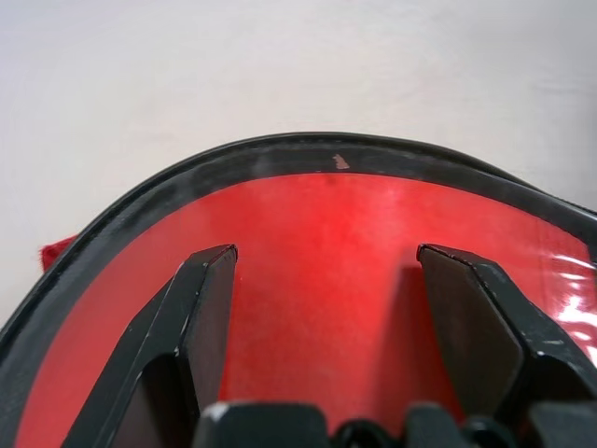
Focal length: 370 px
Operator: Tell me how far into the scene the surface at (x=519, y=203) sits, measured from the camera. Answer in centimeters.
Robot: 12.1
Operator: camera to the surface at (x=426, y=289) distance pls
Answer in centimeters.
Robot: 10.6
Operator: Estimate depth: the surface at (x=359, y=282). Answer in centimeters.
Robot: 10.9
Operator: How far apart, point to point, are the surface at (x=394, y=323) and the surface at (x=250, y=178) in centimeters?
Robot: 7.2
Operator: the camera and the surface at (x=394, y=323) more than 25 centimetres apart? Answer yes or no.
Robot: no
